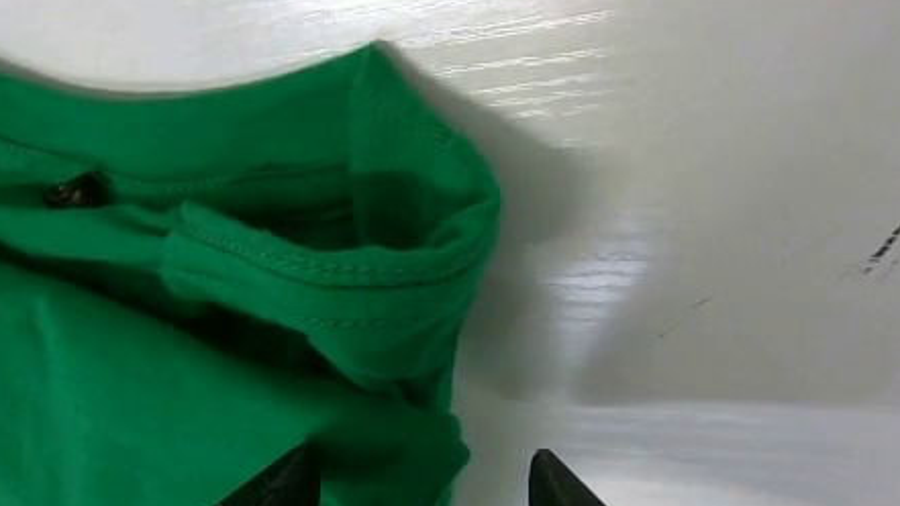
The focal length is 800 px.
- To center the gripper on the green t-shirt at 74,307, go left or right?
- Left.
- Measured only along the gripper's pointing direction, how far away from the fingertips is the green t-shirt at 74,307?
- 30 mm.
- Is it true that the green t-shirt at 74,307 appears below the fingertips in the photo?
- No.
